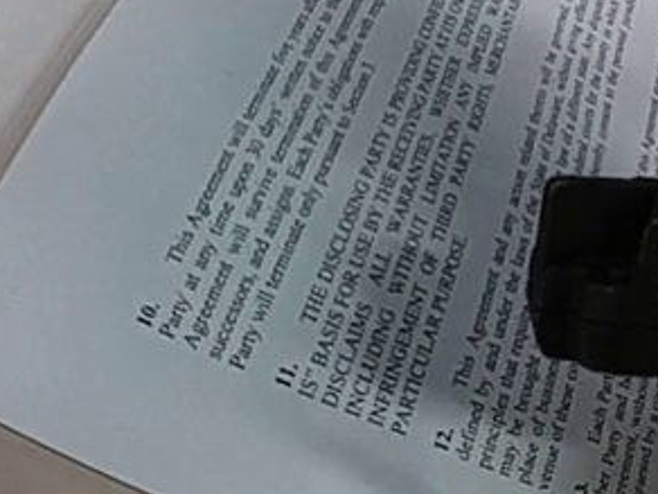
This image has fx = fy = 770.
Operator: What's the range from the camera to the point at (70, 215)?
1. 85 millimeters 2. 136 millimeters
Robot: 2
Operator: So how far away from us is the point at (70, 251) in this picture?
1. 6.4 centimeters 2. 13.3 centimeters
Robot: 2
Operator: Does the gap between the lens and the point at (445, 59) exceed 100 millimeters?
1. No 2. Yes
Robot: 2
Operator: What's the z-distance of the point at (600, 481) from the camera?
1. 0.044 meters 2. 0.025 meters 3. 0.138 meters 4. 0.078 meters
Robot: 3
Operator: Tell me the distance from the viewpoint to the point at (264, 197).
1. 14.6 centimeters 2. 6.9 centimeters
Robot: 1
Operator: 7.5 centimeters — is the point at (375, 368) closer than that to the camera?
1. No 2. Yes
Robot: 1
